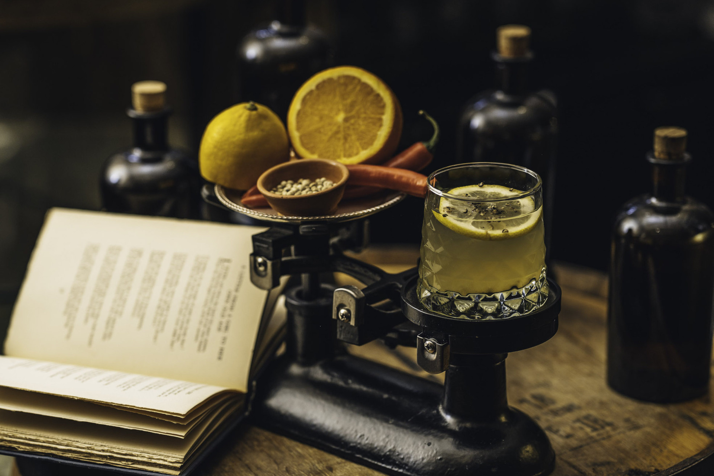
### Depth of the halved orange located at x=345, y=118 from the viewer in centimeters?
86.7 cm.

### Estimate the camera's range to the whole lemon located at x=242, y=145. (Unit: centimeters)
84.9 cm.

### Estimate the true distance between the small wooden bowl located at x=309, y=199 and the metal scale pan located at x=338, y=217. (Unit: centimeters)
2.6 cm.

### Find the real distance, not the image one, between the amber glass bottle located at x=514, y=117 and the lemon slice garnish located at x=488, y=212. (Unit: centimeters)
29.3 cm.

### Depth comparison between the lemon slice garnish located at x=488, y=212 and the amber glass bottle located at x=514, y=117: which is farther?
The amber glass bottle.

